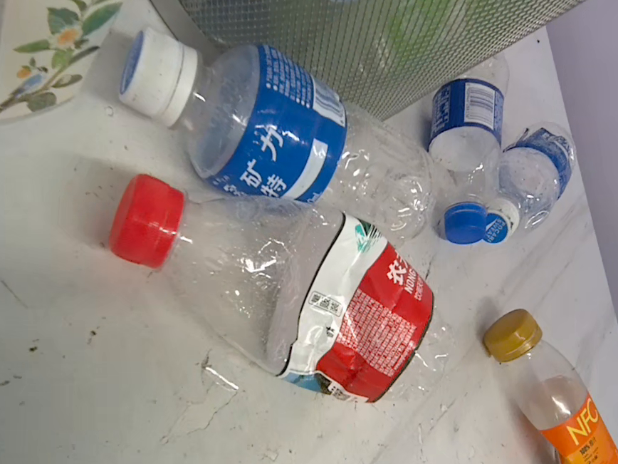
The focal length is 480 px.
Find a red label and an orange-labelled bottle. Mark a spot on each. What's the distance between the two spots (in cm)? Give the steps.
Red label: pixel (386, 317), depth ~ 22.8 cm
Orange-labelled bottle: pixel (543, 385), depth ~ 35.5 cm
Gap in the image plane ~ 13.9 cm
Depth gap = 35.5 - 22.8 = 12.7 cm
Total distance = sqrt(gap in the image plane**2 + depth gap**2) = sqrt(13.9**2 + 12.7**2) = 18.8 cm
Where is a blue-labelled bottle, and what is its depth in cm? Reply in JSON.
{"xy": [268, 127], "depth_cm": 19.7}
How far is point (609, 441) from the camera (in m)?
0.38
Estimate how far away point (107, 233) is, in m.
0.20
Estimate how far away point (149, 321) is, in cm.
20.5
